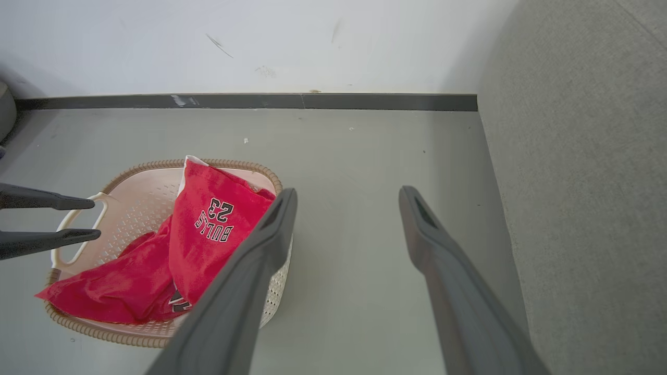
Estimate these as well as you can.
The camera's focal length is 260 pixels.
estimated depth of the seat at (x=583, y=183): 20 centimetres
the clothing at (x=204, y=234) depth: 36 centimetres
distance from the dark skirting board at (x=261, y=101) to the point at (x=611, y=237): 65 centimetres
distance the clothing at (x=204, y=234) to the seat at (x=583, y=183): 43 centimetres
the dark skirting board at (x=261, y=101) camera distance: 63 centimetres
